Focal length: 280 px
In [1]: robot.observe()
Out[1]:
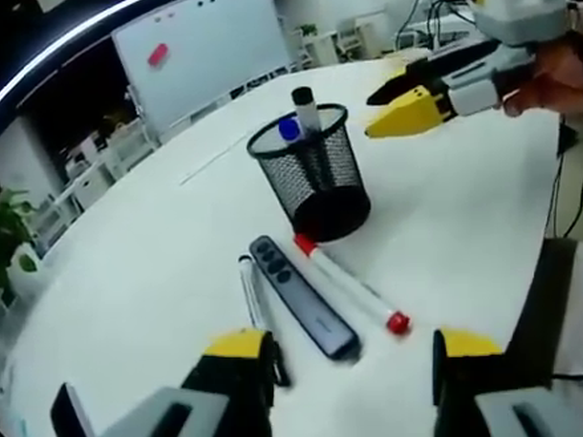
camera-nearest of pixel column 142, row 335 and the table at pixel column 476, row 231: The table at pixel column 476, row 231
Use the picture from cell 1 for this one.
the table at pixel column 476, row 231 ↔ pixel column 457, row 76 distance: 12.0 centimetres
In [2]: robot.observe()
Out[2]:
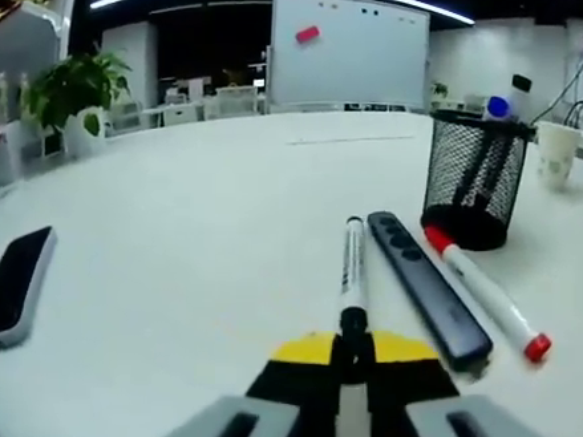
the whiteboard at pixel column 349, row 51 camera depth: 120.5 centimetres
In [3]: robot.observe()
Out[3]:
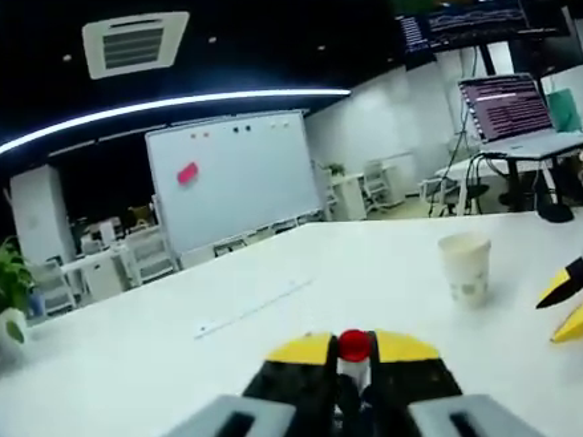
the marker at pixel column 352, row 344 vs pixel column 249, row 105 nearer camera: The marker at pixel column 352, row 344
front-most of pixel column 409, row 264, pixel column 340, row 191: Pixel column 409, row 264
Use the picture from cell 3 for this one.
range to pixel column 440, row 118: 413.0 centimetres
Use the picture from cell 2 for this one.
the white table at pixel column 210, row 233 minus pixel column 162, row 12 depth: -380.4 centimetres
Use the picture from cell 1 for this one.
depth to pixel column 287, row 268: 22.8 centimetres
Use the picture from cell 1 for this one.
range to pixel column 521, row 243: 15.3 centimetres
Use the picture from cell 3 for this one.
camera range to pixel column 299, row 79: 472.7 centimetres
